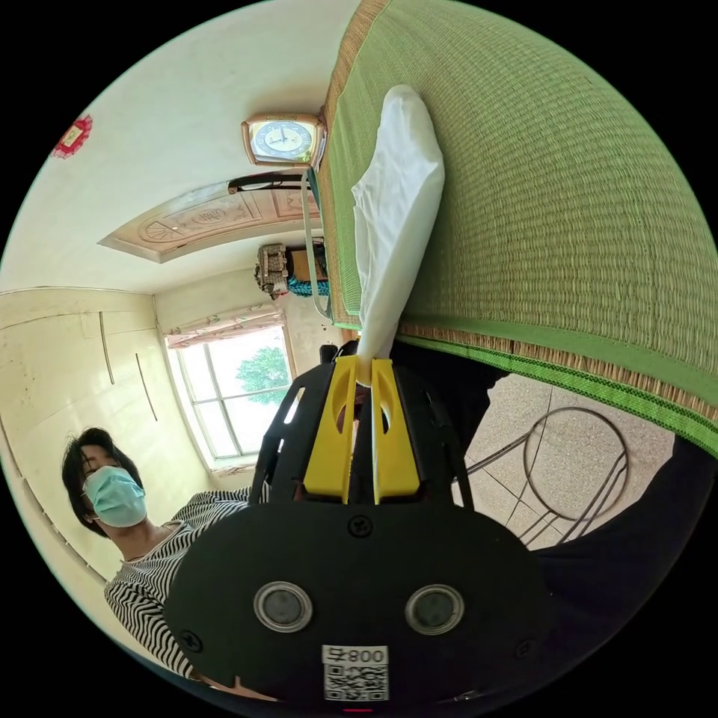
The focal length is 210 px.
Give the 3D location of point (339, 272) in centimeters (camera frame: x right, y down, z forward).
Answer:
(-8.3, -44.0, 94.4)

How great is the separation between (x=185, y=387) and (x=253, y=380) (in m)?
1.56

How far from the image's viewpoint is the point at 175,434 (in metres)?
3.02

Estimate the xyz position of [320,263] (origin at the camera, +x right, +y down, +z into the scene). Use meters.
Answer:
(-0.511, -1.411, 2.709)

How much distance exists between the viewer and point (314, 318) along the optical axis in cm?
363.6

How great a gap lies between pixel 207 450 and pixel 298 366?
291.7 centimetres

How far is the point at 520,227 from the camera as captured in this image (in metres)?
0.13

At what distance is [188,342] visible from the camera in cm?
312.4

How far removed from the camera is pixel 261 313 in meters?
3.36

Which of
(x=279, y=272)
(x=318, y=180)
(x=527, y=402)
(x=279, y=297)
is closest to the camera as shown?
(x=527, y=402)

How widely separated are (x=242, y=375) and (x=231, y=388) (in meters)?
0.37

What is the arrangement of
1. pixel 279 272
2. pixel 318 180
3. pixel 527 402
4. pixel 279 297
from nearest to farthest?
pixel 527 402 → pixel 318 180 → pixel 279 272 → pixel 279 297

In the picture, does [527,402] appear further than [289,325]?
No

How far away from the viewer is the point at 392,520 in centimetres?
4.6

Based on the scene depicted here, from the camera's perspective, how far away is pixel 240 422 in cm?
393.2

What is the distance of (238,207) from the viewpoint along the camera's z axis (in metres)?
1.55

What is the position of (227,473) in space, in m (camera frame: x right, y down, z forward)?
(-2.858, 2.369, 3.778)

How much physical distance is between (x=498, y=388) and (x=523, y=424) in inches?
8.84

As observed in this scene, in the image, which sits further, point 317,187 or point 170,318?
point 170,318

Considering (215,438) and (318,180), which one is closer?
(318,180)

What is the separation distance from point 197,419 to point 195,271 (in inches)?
116.72

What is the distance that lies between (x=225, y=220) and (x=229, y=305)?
1809mm

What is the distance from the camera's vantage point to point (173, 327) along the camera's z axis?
118.15 inches
